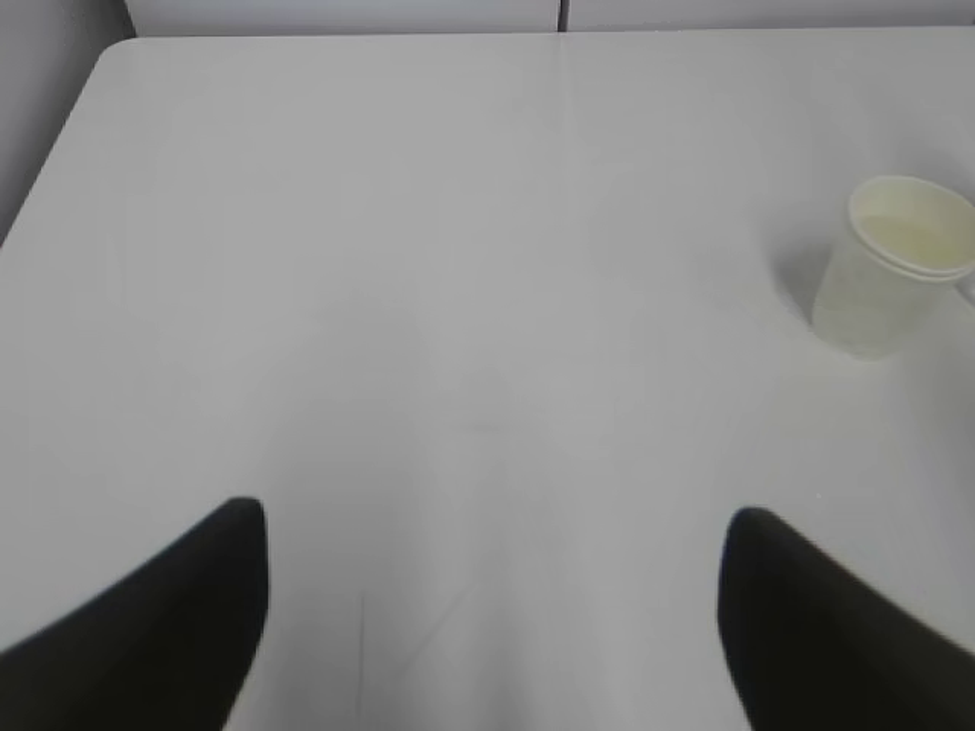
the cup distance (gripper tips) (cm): 33.3
